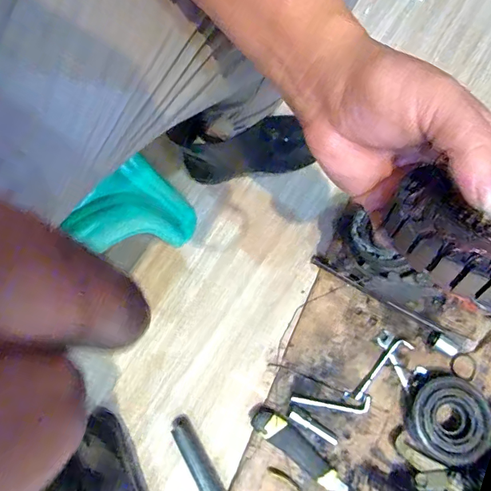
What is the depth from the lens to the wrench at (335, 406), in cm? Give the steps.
Edges: (290, 402), (370, 402)
Real span across the view ~ 11.9 cm
Span in pixels = 370 - 290 = 80 px
Focal length ~ 410 px
Distance from the camera = focal length * real span / span in pixels = 410 * 11.9 / 80 = 61.0 cm
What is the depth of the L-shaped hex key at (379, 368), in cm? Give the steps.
Edges: (350, 397), (406, 341)
Real span across the view ~ 12.0 cm
Span in pixels = sqrt((406 - 350)**2 + (397 - 341)**2) = 79 px
Distance from the camera = focal length * real span / span in pixels = 410 * 12.0 / 79 = 62.3 cm
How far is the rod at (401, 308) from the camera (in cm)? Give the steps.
Edges: (311, 261), (475, 349)
Real span across the view ~ 29.2 cm
Span in pixels = sqrt((475 - 311)**2 + (349 - 261)**2) = 186 px
Distance from the camera = focal length * real span / span in pixels = 410 * 29.2 / 186 = 64.4 cm
